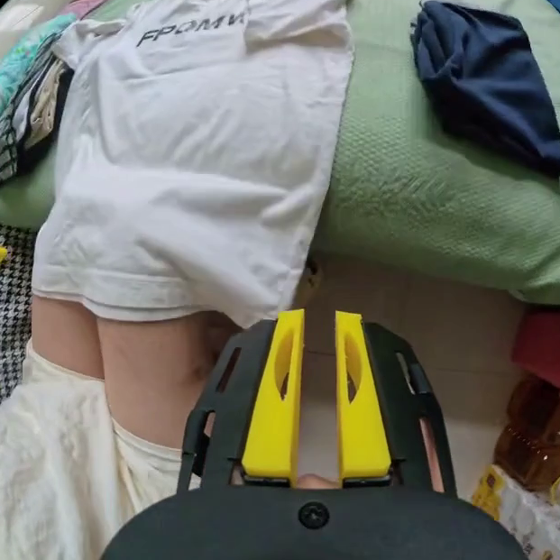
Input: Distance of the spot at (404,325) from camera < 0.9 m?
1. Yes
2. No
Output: 1.
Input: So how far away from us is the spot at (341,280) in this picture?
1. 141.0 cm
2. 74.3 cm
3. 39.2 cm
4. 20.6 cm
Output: 2.
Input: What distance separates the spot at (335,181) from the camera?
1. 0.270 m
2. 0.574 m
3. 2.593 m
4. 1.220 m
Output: 1.
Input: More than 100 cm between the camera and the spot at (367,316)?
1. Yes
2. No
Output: 2.
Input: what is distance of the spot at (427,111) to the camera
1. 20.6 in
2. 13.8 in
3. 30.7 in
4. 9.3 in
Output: 4.
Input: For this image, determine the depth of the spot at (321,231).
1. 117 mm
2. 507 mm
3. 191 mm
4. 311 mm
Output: 4.
